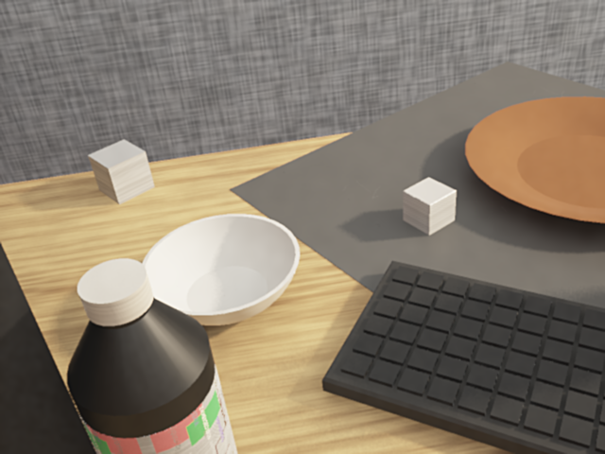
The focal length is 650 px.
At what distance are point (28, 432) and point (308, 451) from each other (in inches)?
6.29

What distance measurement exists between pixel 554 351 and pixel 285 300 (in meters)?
0.197

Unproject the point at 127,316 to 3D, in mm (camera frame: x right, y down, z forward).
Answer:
(-75, 38, 277)

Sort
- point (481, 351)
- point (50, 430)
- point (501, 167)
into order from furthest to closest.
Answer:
point (501, 167) → point (481, 351) → point (50, 430)

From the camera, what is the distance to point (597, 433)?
0.360 metres

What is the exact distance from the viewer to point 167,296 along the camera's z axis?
49.5cm

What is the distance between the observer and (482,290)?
46.3 cm

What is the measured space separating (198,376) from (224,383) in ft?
0.477

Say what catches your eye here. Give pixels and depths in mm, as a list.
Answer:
- bowl (223,267): 535 mm
- cube (121,171): 625 mm
- bottle (145,371): 284 mm
- block (428,205): 532 mm

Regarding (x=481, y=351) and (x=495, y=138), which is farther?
(x=495, y=138)

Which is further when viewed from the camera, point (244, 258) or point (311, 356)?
point (244, 258)

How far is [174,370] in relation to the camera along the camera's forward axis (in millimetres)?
290

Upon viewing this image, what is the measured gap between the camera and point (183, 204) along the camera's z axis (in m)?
0.626

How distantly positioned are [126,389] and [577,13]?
100.6 centimetres

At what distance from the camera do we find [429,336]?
43.2 cm

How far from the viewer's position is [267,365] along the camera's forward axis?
448 mm

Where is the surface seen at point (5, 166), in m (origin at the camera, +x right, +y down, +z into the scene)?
(-0.483, -0.098, 1.053)

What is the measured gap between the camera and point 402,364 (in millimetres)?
416
